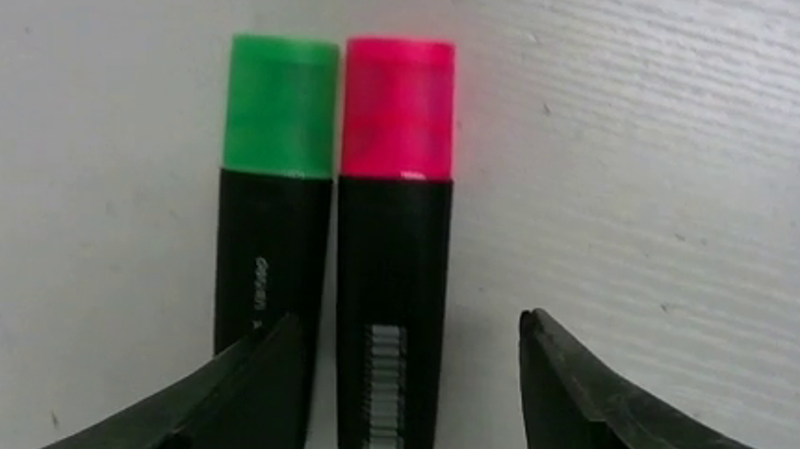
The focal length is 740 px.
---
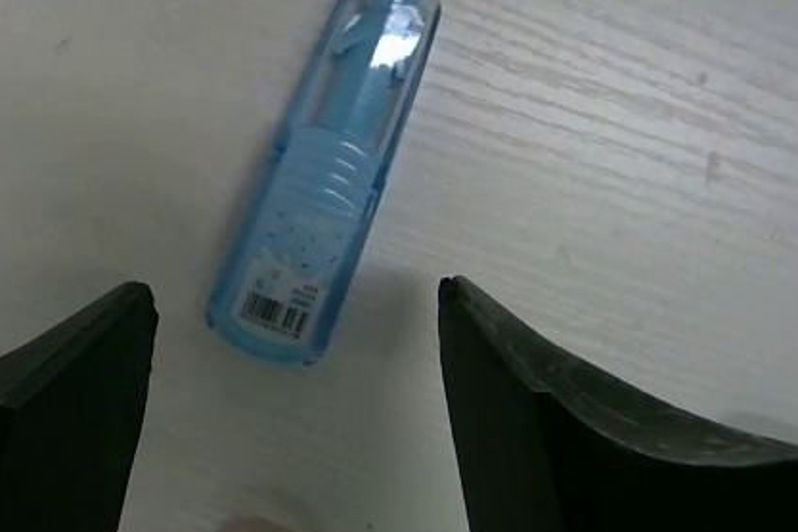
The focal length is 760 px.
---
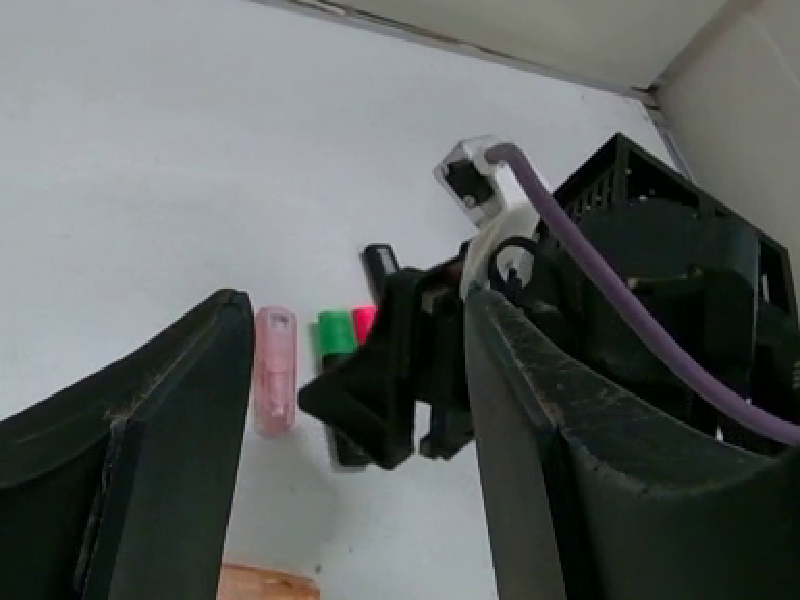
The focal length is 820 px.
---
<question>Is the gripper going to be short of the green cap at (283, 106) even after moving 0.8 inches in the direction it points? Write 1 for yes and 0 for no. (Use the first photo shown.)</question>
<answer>1</answer>
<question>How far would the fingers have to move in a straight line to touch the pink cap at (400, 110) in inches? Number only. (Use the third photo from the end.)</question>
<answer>1.9</answer>
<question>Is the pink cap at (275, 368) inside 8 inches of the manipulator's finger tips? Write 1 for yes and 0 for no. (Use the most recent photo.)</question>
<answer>0</answer>
